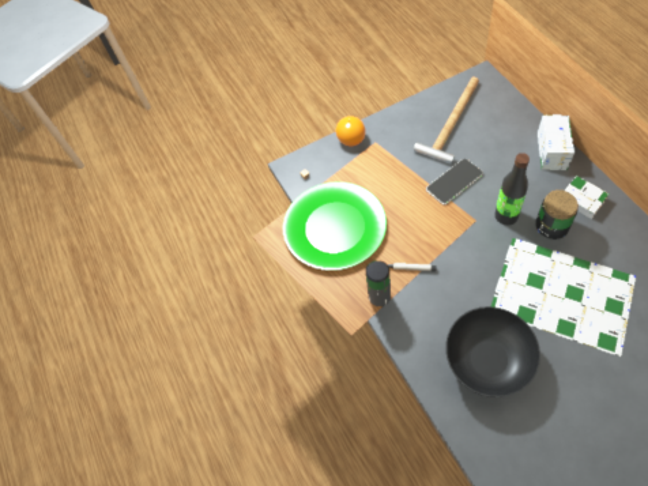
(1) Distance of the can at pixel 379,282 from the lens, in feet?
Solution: Somewhere near 4.0 feet.
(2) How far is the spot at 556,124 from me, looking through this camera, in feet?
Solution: I'd say 4.8 feet.
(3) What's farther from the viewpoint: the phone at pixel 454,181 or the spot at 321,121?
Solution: The spot at 321,121.
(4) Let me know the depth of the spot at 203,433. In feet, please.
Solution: I'd estimate 6.1 feet.
